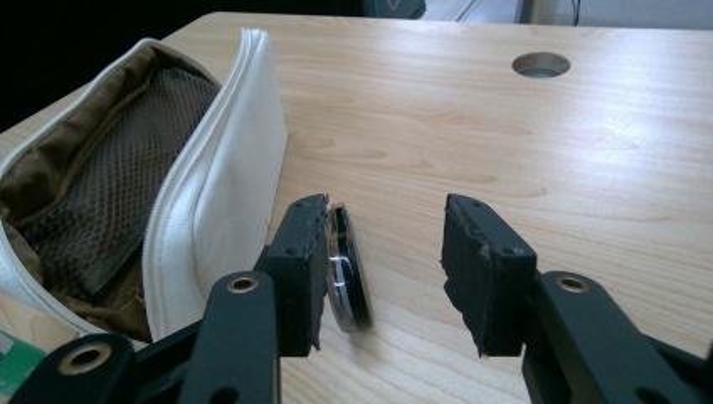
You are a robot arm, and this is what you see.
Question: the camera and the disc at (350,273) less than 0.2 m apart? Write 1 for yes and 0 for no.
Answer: 1

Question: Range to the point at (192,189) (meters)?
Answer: 0.138 m or so.

